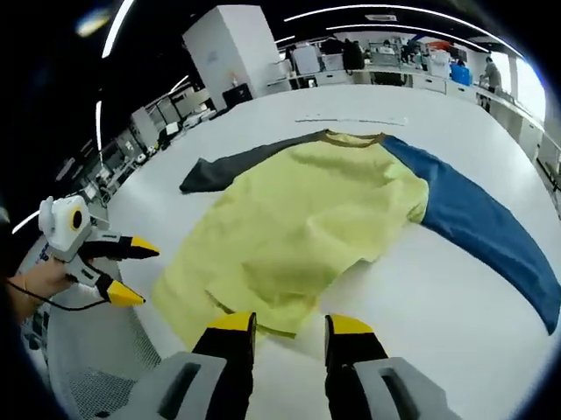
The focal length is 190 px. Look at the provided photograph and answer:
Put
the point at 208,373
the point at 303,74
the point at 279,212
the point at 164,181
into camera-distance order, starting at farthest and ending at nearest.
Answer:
the point at 303,74
the point at 164,181
the point at 279,212
the point at 208,373

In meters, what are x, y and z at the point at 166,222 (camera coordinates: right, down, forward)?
(-0.249, -0.008, 0.324)

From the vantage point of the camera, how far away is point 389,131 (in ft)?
0.987

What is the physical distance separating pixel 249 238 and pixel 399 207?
0.166 meters

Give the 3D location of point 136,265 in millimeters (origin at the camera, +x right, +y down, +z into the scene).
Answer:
(-307, 79, 280)

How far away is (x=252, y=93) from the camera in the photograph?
7.536ft

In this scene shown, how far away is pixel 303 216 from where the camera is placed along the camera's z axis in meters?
0.200

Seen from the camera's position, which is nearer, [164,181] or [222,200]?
[222,200]

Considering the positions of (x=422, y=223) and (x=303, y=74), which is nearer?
(x=422, y=223)

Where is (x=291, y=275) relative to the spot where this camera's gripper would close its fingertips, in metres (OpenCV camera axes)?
(-0.008, -0.014, 0.028)

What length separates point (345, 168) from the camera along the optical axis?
0.734 feet

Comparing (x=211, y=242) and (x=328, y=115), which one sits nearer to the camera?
(x=211, y=242)

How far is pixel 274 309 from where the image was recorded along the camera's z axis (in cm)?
15.2

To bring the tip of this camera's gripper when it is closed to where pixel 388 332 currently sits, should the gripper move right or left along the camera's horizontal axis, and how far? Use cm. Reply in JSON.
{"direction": "right", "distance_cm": 6.8}

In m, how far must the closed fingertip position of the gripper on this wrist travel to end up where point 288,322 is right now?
0.030

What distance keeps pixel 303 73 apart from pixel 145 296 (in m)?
2.690

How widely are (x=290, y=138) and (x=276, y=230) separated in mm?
271

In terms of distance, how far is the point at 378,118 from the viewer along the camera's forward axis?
1.152 ft

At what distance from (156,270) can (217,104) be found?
3553mm

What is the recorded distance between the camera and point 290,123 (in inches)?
17.85

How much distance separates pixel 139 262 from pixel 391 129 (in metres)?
0.584

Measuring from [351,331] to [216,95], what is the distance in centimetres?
372.1

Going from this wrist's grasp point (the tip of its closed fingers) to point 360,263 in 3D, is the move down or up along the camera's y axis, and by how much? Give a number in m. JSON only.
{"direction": "up", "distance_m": 0.021}

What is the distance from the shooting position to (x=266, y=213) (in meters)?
0.223

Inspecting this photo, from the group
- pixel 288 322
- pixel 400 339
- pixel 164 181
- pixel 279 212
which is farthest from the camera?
pixel 164 181

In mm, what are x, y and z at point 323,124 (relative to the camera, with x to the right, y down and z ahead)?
(86, -246, 393)

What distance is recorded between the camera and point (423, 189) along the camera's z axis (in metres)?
0.161
